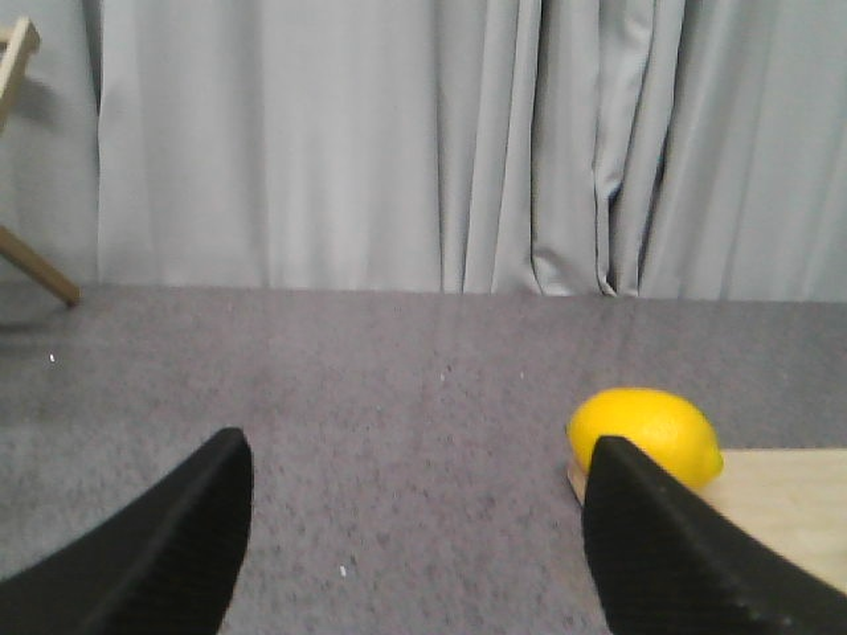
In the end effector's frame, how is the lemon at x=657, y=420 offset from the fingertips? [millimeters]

137mm to the right, then 130mm down, then 228mm forward

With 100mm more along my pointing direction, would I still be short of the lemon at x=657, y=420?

Yep

